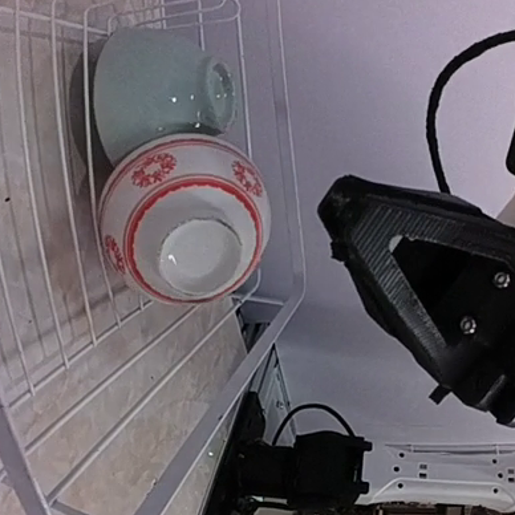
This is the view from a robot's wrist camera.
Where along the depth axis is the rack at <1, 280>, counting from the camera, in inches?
8.3 inches

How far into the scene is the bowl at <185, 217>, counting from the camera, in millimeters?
221 millimeters

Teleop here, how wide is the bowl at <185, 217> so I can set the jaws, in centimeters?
9.5 centimeters

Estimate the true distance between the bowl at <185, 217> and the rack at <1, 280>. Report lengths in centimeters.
10.4 centimeters

